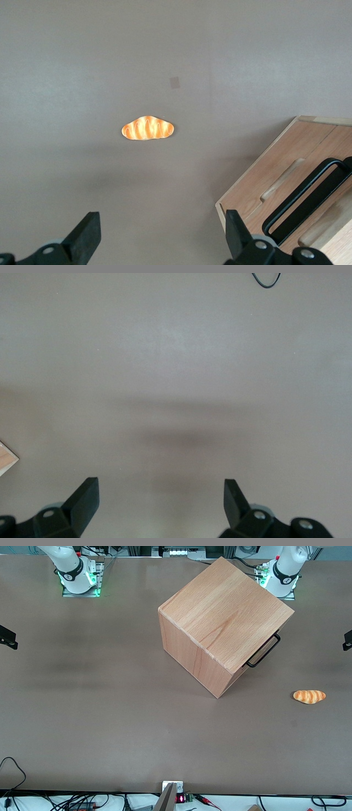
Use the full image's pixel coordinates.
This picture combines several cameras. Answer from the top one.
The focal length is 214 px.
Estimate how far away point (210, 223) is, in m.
0.612
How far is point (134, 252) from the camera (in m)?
0.627
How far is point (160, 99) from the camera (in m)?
0.560
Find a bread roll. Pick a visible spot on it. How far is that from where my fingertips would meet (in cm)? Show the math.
Where the fingertips would meet: at (161, 204), depth: about 16.3 cm
Bread roll: at (147, 128), depth: about 53.9 cm
Ahead = object depth - fingertip depth = 53.9 - 16.3 = 37.6 cm
Right of the fingertips: about -6.3 cm
Down from the fingertips: about -6.9 cm
Total distance = sqrt(ahead^2 + right^2 + down^2) = sqrt(37.6^2 + (-6.3)^2 + (-6.9)^2) = 38.7 cm
